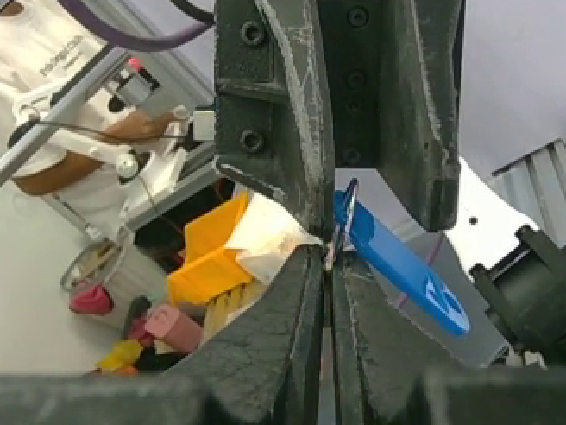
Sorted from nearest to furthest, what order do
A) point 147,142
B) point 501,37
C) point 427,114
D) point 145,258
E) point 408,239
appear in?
1. point 427,114
2. point 501,37
3. point 408,239
4. point 147,142
5. point 145,258

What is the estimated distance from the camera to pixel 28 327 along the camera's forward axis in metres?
2.644

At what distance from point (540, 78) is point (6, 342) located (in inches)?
90.63

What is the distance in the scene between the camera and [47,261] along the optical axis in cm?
286.0

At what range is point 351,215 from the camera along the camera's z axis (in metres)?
0.150

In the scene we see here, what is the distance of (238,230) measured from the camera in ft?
3.279

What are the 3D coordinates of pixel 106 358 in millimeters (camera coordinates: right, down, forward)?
(-665, 550, 2666)

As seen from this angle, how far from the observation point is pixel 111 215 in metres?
1.634

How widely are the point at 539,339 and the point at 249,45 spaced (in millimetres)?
396

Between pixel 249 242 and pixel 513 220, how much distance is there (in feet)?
1.668

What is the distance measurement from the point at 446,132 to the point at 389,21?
0.055 metres

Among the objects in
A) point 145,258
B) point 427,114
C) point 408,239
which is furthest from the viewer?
point 145,258

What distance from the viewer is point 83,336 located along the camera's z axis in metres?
2.813

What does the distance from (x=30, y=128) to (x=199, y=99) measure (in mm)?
272

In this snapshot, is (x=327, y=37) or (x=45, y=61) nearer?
(x=327, y=37)

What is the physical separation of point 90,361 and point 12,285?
1.381ft

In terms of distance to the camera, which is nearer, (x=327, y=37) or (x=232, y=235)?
(x=327, y=37)

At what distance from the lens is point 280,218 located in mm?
958

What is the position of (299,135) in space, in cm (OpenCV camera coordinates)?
(0.4, -1.7, 15.3)

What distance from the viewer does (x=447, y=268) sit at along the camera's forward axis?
0.776m

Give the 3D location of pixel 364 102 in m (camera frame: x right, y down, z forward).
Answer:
(0.024, -0.033, 0.199)

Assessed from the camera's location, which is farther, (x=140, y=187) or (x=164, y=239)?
(x=164, y=239)

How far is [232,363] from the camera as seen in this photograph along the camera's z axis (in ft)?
0.281
